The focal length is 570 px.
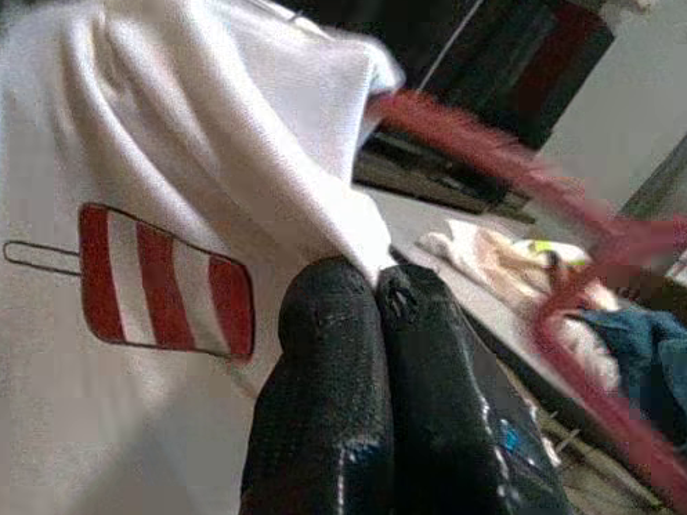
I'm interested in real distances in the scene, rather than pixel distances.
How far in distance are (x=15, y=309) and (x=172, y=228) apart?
6.8 cm

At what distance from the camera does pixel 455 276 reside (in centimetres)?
78.1

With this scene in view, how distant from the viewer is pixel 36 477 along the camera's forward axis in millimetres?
170

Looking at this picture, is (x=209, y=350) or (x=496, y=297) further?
(x=496, y=297)

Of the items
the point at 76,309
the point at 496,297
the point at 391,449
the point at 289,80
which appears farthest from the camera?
the point at 496,297

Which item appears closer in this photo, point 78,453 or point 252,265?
point 252,265

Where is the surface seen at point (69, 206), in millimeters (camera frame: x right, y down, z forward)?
(-69, -13, 138)

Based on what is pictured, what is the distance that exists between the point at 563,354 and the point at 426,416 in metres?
0.060

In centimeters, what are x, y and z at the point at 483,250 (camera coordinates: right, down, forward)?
(21.0, -1.1, 85.6)

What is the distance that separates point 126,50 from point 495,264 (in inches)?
30.67

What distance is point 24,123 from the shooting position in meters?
0.137

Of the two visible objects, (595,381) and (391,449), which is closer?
(391,449)

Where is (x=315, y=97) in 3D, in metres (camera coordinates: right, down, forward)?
(-0.005, -0.030, 0.103)

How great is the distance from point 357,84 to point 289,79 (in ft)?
0.047

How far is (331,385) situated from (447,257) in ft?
2.576

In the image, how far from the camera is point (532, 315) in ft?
0.361

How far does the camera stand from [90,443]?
0.161 m

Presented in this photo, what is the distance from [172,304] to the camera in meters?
0.134

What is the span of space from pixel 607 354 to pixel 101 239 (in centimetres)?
70.5

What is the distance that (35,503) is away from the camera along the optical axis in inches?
6.79

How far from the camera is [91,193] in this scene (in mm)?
132

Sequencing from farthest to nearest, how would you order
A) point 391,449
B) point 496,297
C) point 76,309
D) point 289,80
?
point 496,297 > point 76,309 > point 289,80 > point 391,449

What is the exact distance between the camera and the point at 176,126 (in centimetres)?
11.1
